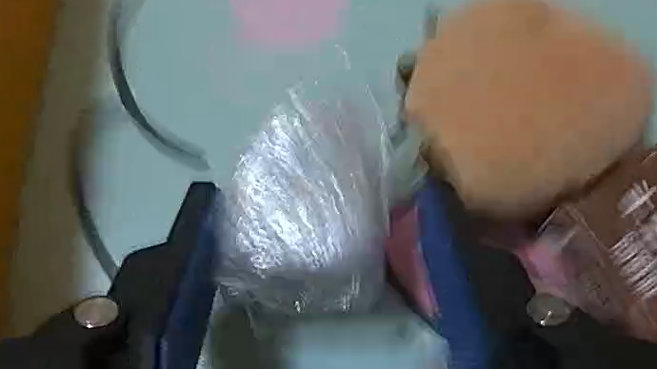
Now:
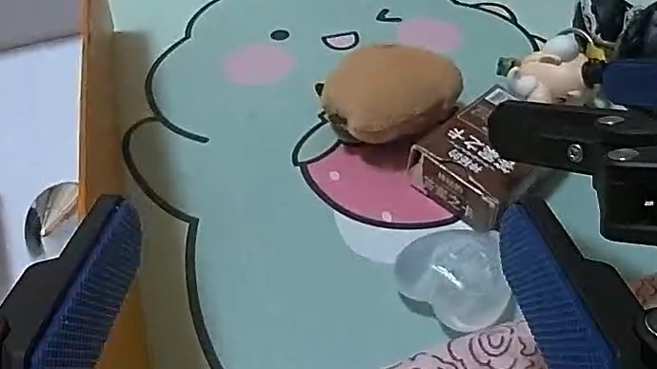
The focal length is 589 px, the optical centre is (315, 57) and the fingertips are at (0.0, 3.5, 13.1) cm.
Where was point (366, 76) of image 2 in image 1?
[488, 83]
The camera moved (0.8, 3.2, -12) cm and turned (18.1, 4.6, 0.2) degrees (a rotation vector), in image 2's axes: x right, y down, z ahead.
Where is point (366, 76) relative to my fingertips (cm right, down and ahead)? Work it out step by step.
Match in image 1: (488, 83)
Lens distortion: small
Corrected for the turn = (488, 83) rotated by (-18.1, -4.6, -0.2) degrees = (447, 276)
Shift in y = 276 - 76 = 200 px
Pixels from centre = 276 - 57 = 219 px
Depth = (focal length * move down - pixels from centre * move ahead) / shift = (589 * 3.2 - 219 * (-12)) / 200 = (1884.8 - (-2628)) / 200 = 4512.8 / 200 = 22.6 cm
Right of the camera = (x - centre x) * depth / focal length = (366 - 315) * 22.6 / 589 = 2.0 cm
Down from the camera = (y - centre y) * depth / focal length = (76 - 57) * 22.6 / 589 = 0.7 cm
Offset = (right, down, depth) - fingertips = (2.0, 0.7, 22.6) - (0.0, 3.5, 13.1) = (2.0, -2.8, 9.5) cm
Is that point where the fingertips would close? no
